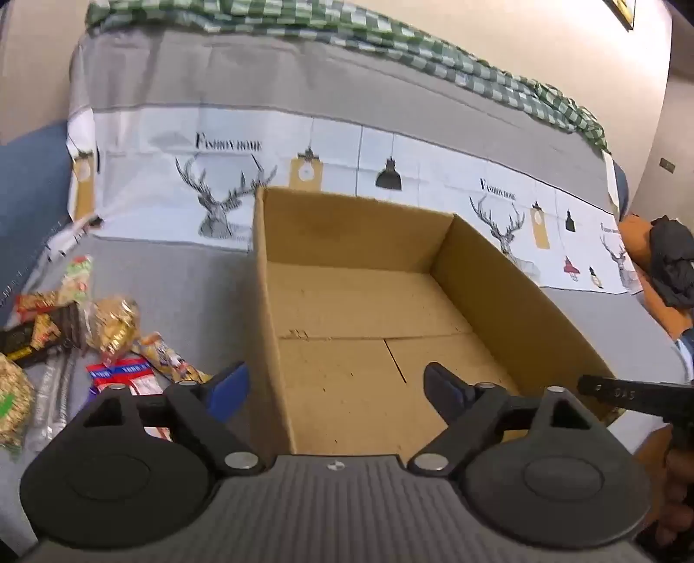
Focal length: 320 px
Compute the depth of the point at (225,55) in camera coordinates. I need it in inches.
Approx. 18.0in
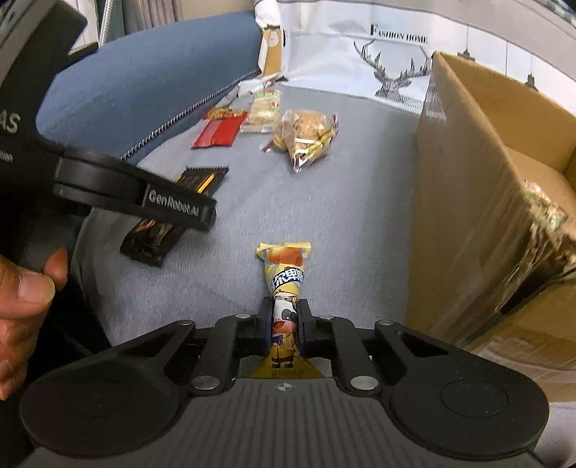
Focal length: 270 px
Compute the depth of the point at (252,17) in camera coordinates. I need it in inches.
Approx. 16.7in
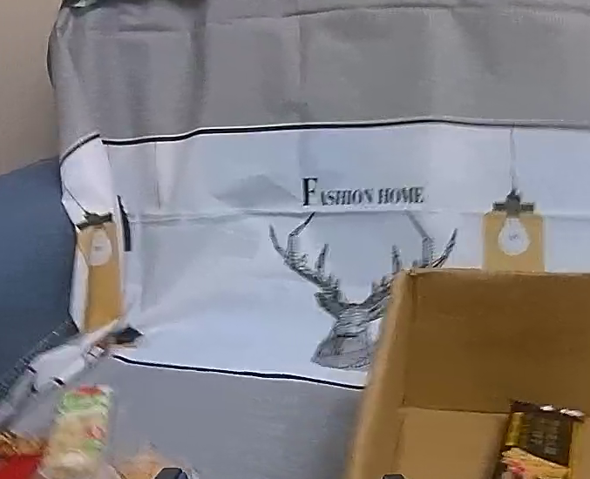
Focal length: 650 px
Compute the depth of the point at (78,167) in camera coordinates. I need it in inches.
Approx. 25.4in
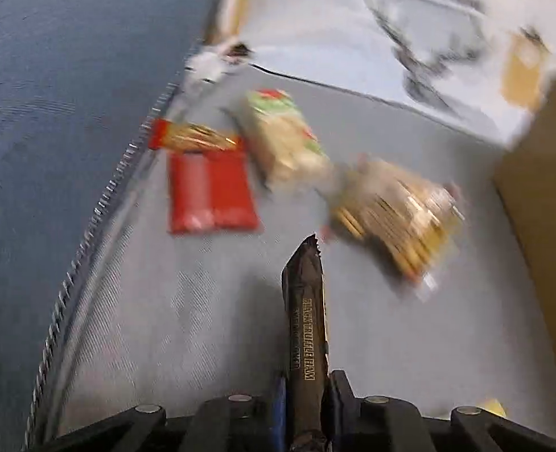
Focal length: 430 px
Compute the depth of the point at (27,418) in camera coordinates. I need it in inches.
Approx. 5.0in
